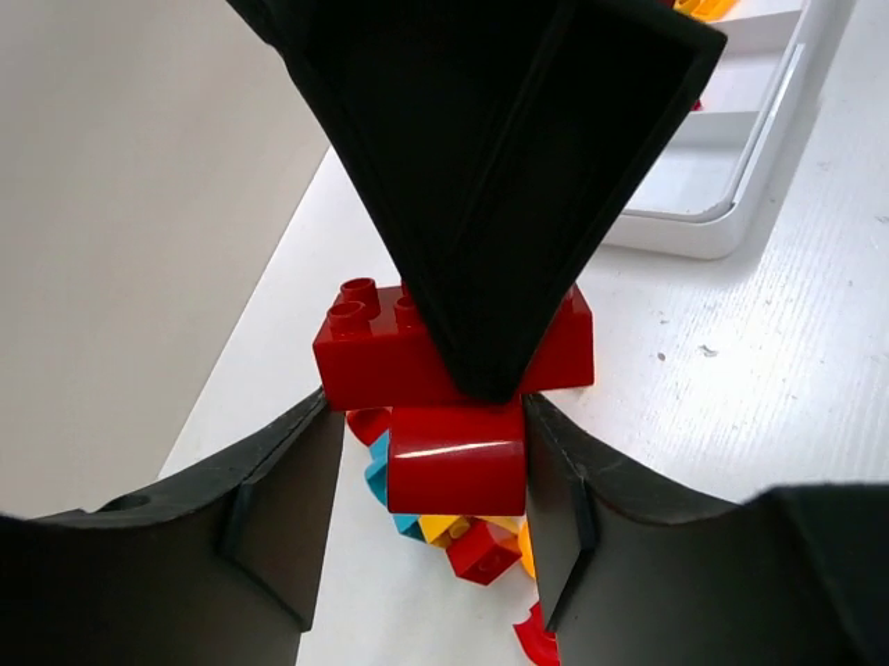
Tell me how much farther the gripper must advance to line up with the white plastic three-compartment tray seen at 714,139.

Approx. 26.5 cm.

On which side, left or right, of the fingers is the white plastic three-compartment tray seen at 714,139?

From what I can see, right.

